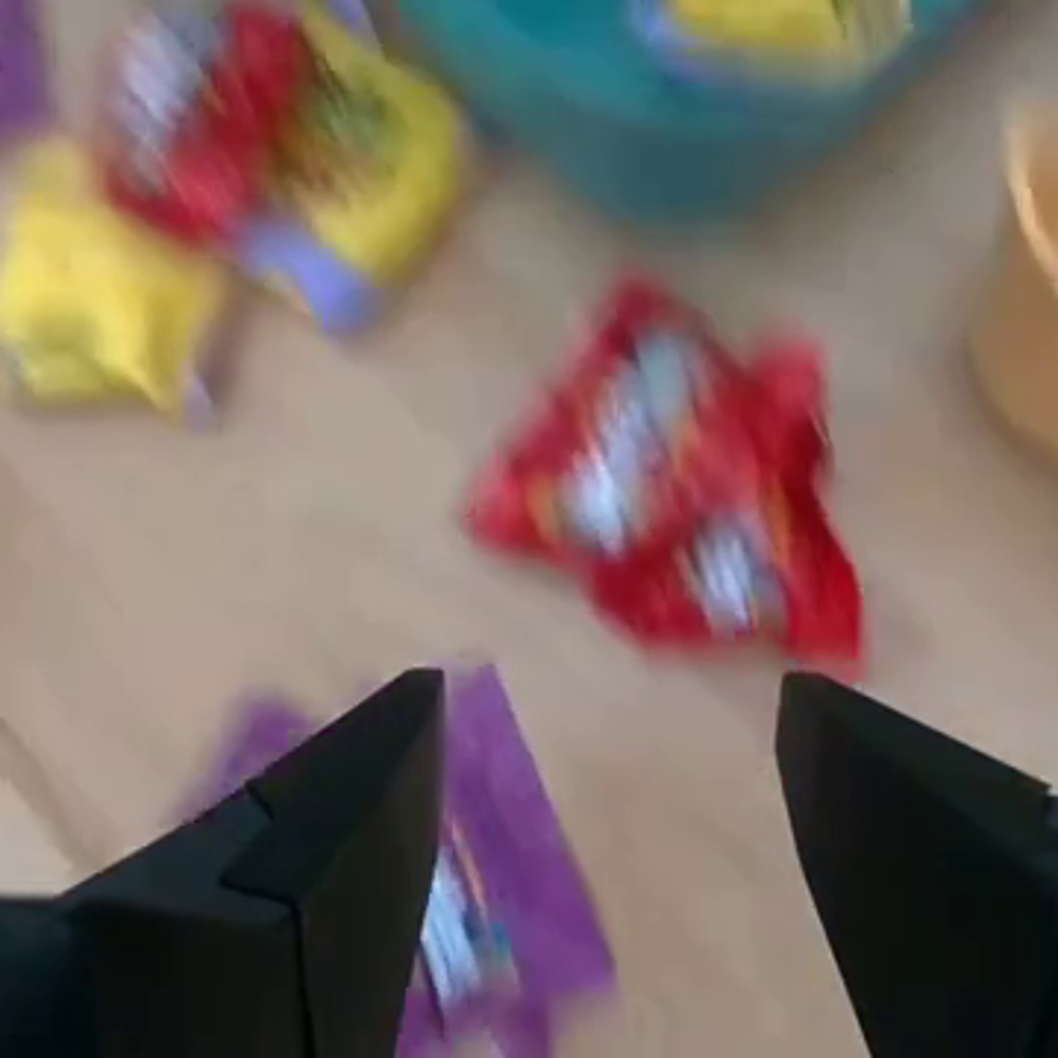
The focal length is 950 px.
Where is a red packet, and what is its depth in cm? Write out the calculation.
Position in the image: (677, 483)
Opposite edges: (497, 544), (727, 353)
Apparent span = √((727 − 497)² + (544 − 353)²) = 299 px
True span ≈ 7.4 cm
Depth = focal length × true span / apparent span = 950 × 7.4 / 299 = 23.5 cm
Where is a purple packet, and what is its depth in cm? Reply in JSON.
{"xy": [462, 900], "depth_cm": 22.2}
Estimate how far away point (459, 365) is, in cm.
26.4
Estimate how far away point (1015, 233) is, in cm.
17.2
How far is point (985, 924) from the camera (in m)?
0.067
